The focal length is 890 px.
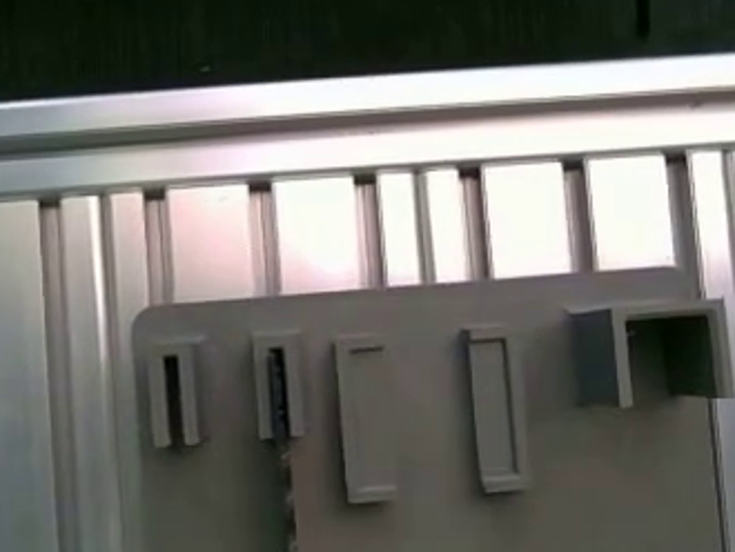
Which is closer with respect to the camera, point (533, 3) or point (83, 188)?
point (83, 188)

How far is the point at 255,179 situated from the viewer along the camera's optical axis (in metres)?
0.334

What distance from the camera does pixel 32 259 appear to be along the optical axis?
0.322 m

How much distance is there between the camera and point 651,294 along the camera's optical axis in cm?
33.7

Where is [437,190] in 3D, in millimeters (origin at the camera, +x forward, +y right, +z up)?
(340, 26, 32)

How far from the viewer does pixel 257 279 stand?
0.329 meters

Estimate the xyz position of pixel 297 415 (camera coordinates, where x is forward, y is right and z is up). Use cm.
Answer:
(29.8, -2.4, -4.7)

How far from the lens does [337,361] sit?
1.024 feet

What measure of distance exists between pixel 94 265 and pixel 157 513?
94 millimetres

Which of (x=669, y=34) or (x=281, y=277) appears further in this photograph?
(x=669, y=34)

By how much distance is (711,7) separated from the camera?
1.215 meters

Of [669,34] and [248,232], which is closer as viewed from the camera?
[248,232]

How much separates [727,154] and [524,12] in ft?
2.916

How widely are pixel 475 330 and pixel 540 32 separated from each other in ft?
3.115

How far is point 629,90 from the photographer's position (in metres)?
0.348

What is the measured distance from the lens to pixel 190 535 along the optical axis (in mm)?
311

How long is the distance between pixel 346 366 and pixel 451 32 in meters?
0.937
